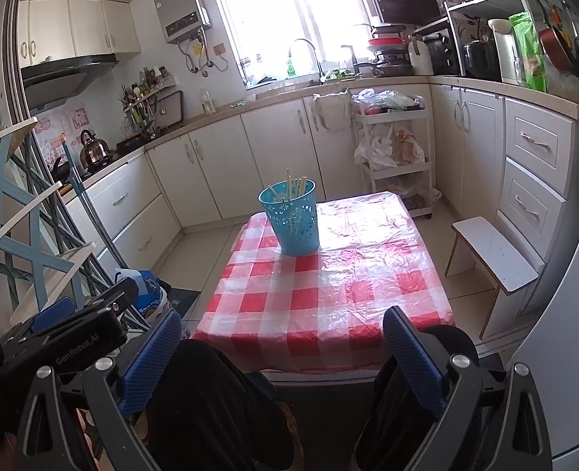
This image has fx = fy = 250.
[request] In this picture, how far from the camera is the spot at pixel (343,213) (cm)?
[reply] 72.9 cm
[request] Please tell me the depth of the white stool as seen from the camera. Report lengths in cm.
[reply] 59.3 cm
